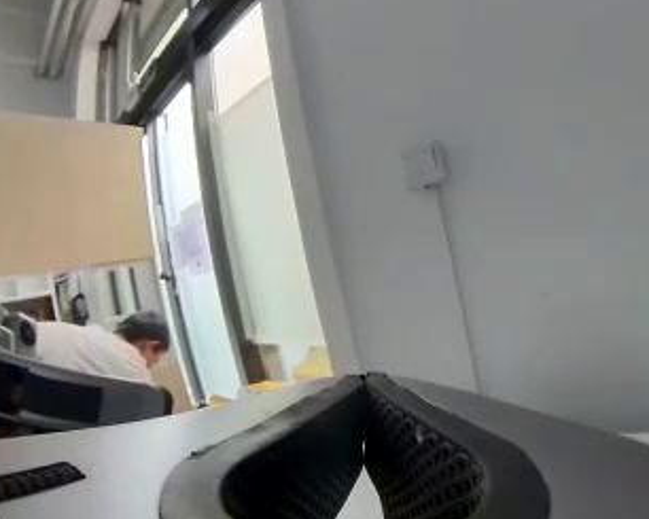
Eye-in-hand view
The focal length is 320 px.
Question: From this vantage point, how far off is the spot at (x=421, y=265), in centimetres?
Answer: It's 63.8 centimetres away.

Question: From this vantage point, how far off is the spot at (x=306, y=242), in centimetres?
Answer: It's 81.8 centimetres away.

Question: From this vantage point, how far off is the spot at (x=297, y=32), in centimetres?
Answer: It's 75.9 centimetres away.

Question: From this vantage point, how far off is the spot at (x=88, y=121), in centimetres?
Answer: It's 125.3 centimetres away.

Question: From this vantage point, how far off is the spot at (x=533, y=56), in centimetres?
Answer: It's 41.7 centimetres away.

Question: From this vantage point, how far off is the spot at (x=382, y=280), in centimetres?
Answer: It's 70.4 centimetres away.

